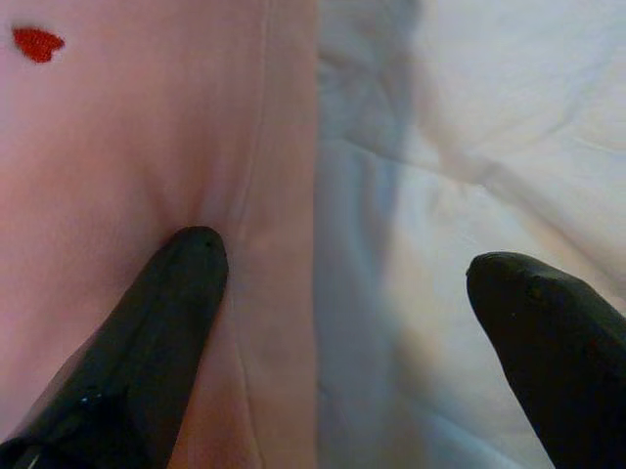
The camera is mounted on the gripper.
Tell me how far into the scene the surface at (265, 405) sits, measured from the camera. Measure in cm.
10.2 centimeters.
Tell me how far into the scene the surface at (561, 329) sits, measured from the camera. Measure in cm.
7.0 centimeters.
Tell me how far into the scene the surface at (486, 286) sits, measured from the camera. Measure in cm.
9.4 centimeters.
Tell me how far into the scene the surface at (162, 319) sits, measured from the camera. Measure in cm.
6.6 centimeters.
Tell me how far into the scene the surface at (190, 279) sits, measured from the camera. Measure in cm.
7.8 centimeters.
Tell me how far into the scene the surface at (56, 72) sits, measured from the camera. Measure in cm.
8.8 centimeters.
